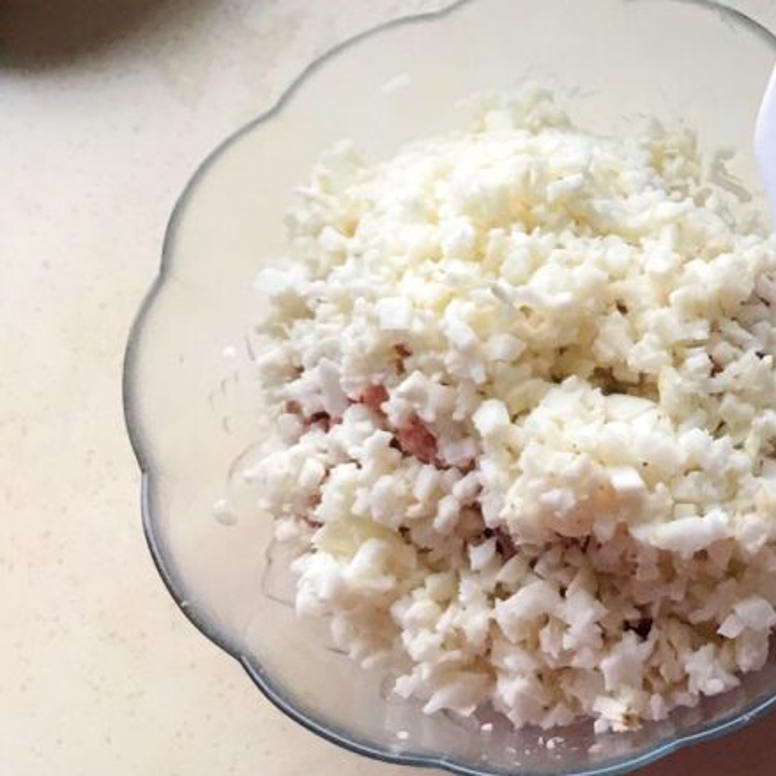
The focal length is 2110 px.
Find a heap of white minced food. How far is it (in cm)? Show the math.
Position in the image: (543, 425)
Opposite edges: (400, 154), (692, 700)
Size in pixels = √((692 − 400)² + (700 − 154)²) = 619 px
True size ≈ 15.5 cm
Depth = focal length × true size / size in pixels = 2110 × 15.5 / 619 = 52.8 cm
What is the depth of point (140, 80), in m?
0.64
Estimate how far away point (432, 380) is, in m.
0.52
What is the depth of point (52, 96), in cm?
64.5
